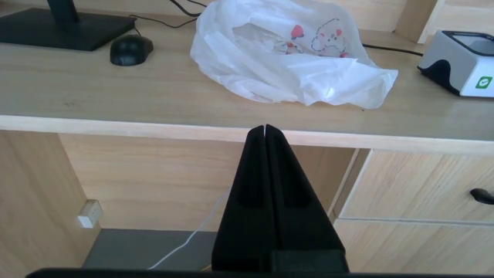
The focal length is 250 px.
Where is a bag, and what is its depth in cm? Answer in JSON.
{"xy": [275, 58], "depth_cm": 23.9}
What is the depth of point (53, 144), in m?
0.808
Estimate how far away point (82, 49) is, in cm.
40.2
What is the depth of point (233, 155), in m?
0.879
